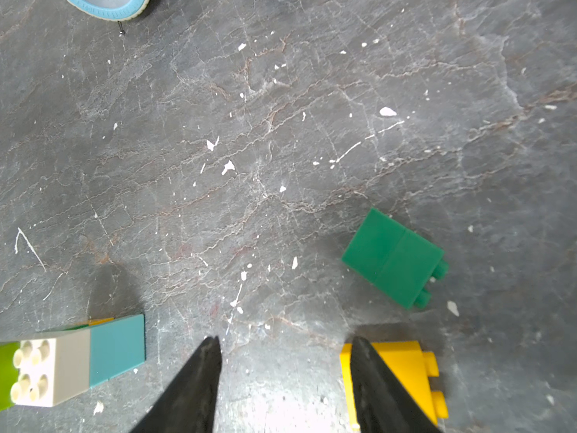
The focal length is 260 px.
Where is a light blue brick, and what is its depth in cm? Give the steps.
Pixel: (118, 338)
Edges: (90, 351), (144, 350)
Size in the image = √((144 - 90)² + (351 - 350)²) = 54 px
True size ≈ 3.6 cm
Distance from the camera = focal length · true size / size in the image = 260 · 3.6 / 54 = 17.3 cm
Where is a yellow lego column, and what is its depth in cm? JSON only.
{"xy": [412, 363], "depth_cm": 12.1}
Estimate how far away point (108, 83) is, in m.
0.253
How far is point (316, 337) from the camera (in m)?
0.152
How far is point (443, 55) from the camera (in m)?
0.151
